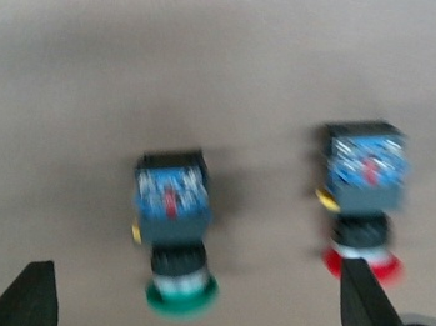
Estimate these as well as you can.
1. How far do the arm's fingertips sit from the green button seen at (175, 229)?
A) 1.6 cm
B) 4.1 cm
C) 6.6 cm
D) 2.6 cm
C
